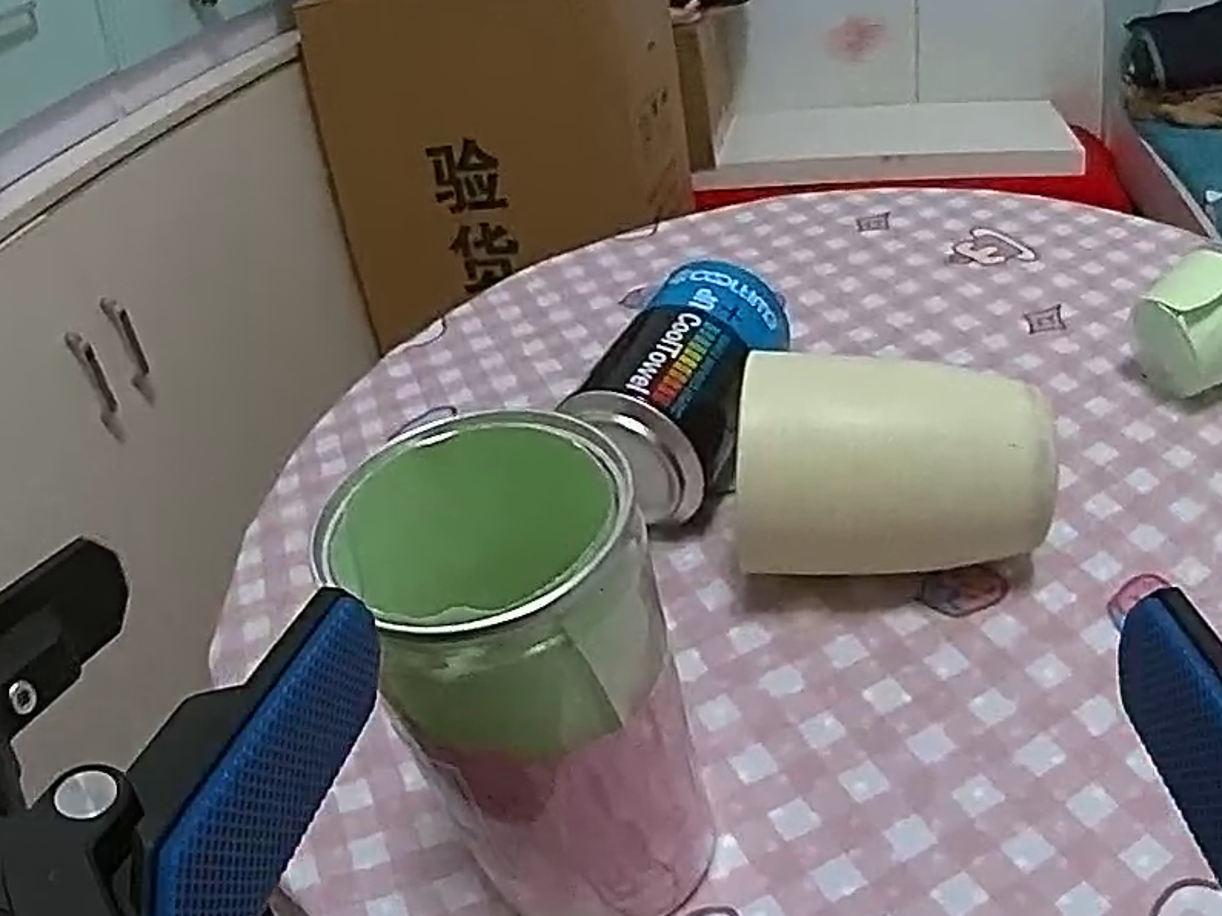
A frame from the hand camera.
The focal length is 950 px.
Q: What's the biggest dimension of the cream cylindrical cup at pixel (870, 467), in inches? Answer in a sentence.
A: Judging from the image, the cream cylindrical cup at pixel (870, 467) is about 4.1in long.
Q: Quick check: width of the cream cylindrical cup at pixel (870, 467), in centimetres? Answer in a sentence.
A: The physical width of the cream cylindrical cup at pixel (870, 467) comes out to 7.2cm.
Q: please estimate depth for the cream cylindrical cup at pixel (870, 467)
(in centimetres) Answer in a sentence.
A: The distance from the camera to the cream cylindrical cup at pixel (870, 467) is 29.7cm.
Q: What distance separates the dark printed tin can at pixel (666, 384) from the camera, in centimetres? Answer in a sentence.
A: The range from the camera to the dark printed tin can at pixel (666, 384) is 34.9cm.
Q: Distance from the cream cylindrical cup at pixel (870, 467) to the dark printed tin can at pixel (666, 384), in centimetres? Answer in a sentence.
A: The segment joining the dark printed tin can at pixel (666, 384) and the cream cylindrical cup at pixel (870, 467) has a length of 9.0cm.
